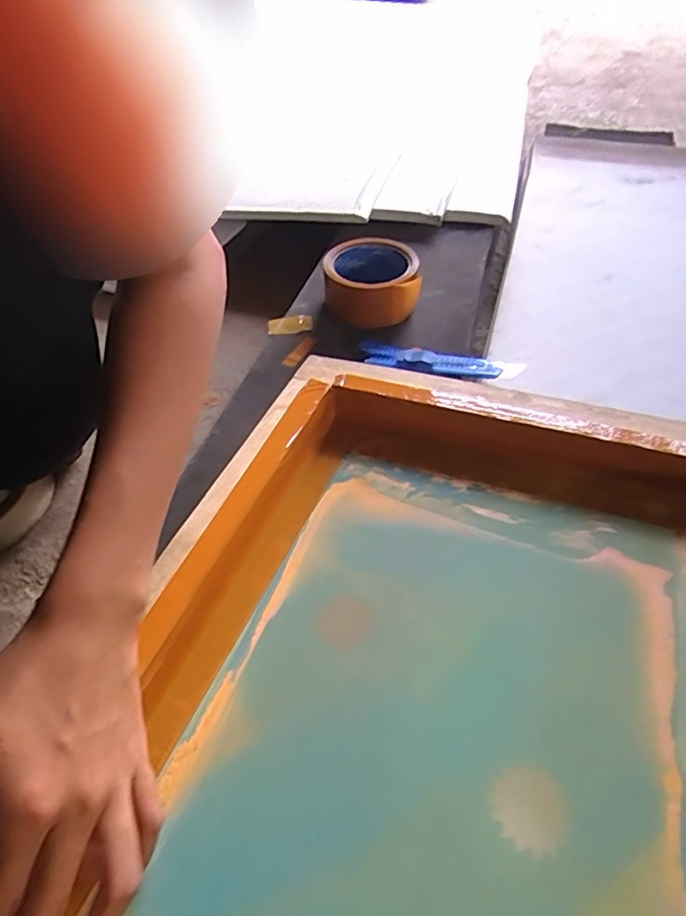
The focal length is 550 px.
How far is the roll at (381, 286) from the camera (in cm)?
56.2
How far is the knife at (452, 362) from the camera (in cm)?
49.8
